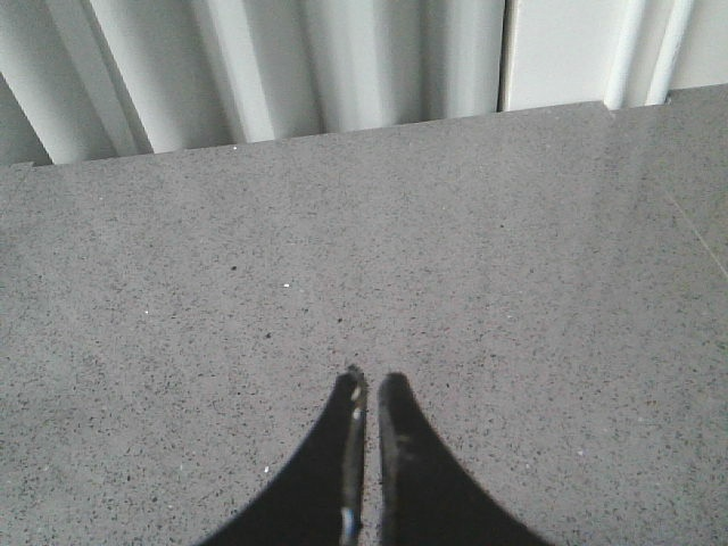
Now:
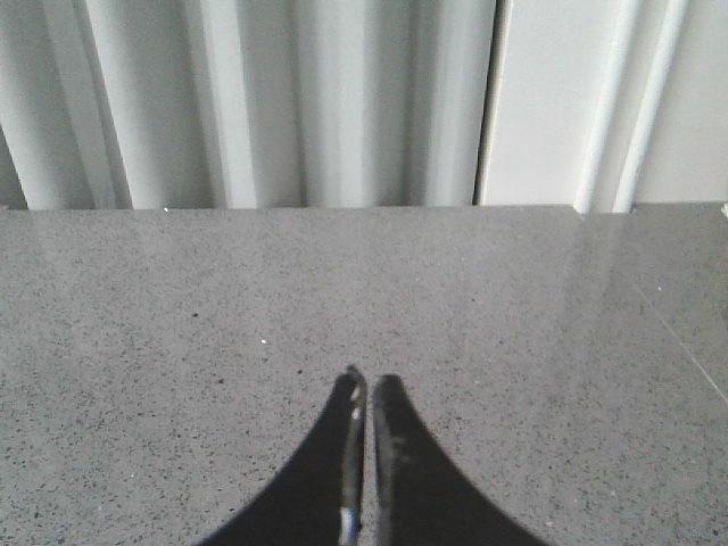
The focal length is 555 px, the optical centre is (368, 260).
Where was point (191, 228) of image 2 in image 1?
[214, 170]
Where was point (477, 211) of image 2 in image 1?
[502, 118]
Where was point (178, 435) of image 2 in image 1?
[237, 392]
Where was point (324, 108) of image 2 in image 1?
[332, 26]
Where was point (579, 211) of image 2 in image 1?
[610, 107]
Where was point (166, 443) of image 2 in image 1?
[228, 401]
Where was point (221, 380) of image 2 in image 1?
[268, 334]
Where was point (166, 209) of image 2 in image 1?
[186, 150]
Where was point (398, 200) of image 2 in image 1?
[418, 115]
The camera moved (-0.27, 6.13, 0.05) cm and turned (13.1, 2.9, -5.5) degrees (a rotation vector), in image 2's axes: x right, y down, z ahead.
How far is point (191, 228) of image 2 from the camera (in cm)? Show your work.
In image 1: (214, 170)
Lens distortion: small
Without the rotation = (214, 170) rotated by (-13.1, -2.9, 5.5) degrees = (189, 281)
Disparity in y = 281 − 228 = 53 px
Pixels from centre = 281 − 260 = 21 px
Depth = (focal length × move down − pixels from centre × move ahead) ÷ disparity = (555 × 6.13 − 21 × 0.05) ÷ 53 = (3402.15 − 1.05) ÷ 53 = 3401.1 ÷ 53 = 64.2 cm
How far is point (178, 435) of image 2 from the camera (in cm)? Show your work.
In image 1: (237, 392)
Lens distortion: small
Without the rotation = (237, 392) rotated by (-13.1, -2.9, 5.5) degrees = (175, 523)
Disparity in y = 523 − 435 = 88 px
Pixels from centre = 523 − 260 = 263 px
Depth = (focal length × move down − pixels from centre × move ahead) ÷ disparity = (555 × 6.13 − 263 × 0.05) ÷ 88 = (3402.15 − 13.15) ÷ 88 = 3389 ÷ 88 = 38.5 cm
